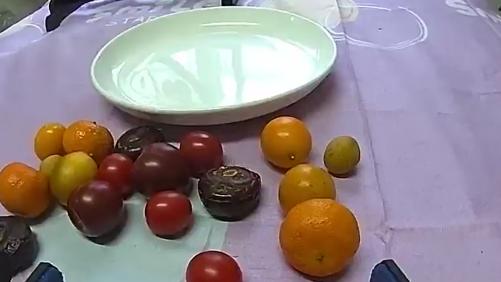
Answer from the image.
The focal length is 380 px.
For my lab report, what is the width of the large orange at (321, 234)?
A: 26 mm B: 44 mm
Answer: B
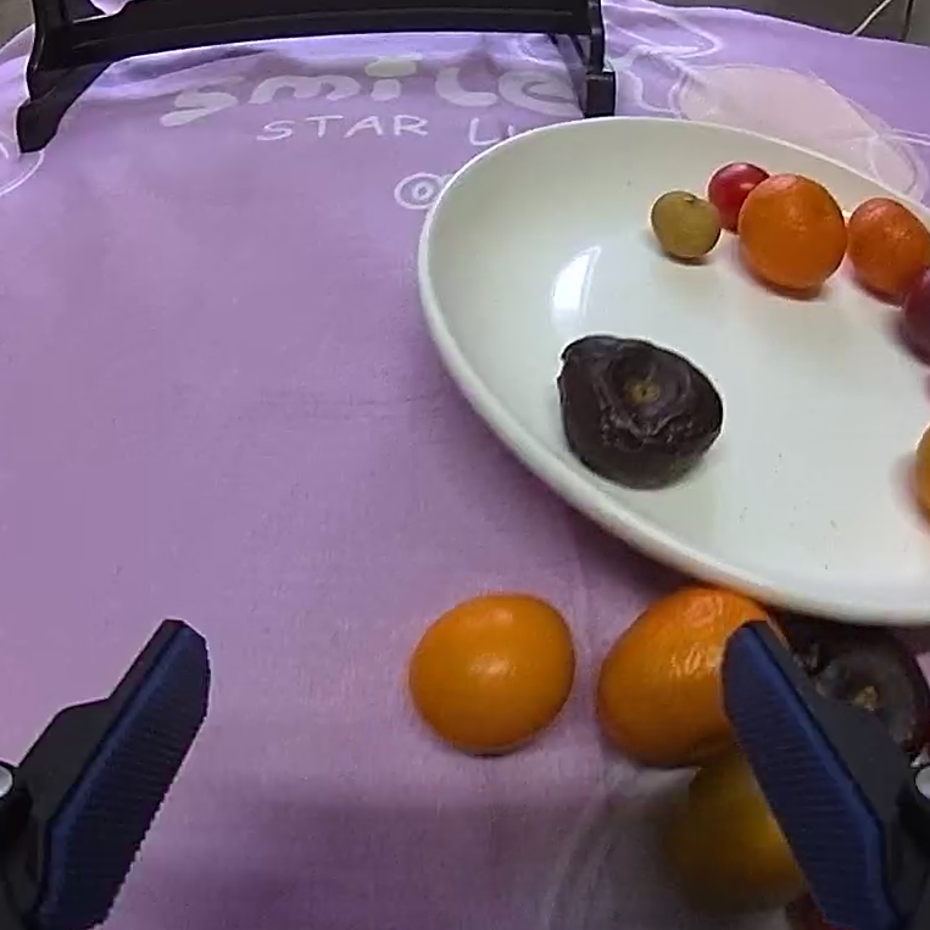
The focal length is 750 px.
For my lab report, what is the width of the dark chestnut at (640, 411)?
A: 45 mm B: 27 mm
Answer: A
